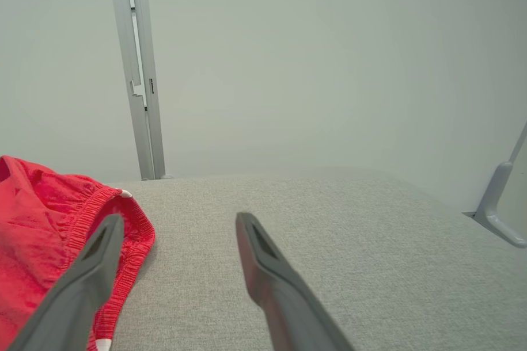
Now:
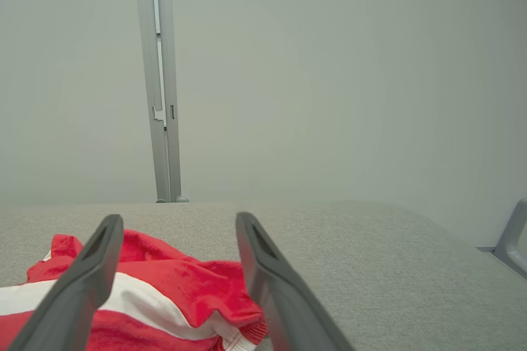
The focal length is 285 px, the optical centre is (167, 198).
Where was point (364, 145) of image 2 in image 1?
[347, 115]
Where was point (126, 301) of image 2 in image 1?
hidden
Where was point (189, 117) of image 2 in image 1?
[170, 92]
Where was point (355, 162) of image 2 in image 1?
[338, 132]
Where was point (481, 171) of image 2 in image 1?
[462, 137]
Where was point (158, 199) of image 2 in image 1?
[142, 178]
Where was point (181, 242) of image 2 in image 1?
[162, 218]
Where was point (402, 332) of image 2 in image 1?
[386, 294]
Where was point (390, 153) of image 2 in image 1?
[372, 122]
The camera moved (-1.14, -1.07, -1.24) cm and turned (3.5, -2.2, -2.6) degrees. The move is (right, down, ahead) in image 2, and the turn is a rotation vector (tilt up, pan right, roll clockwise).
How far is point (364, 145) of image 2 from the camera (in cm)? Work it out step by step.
In image 1: (347, 115)
Lens distortion: small
Corrected for the turn = (347, 115) rotated by (-3.5, 2.2, 2.6) degrees = (363, 140)
Disparity in y = 140 - 145 = -5 px, too small to triangulate
Depth ≈ 67.9 cm
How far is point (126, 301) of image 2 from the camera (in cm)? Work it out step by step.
In image 1: hidden, so can't triangulate
Depth ≈ 18.7 cm
